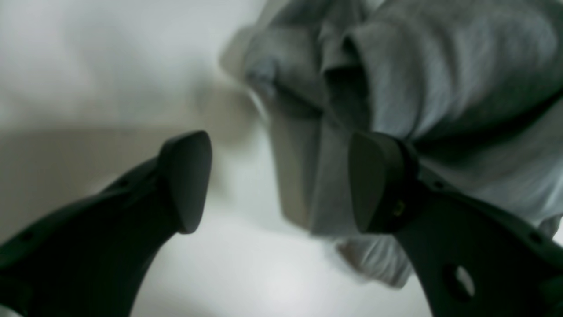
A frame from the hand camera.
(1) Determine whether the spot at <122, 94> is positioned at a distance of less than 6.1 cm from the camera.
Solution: No
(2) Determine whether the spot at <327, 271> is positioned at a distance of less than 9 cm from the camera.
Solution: No
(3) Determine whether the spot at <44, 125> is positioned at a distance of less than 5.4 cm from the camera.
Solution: No
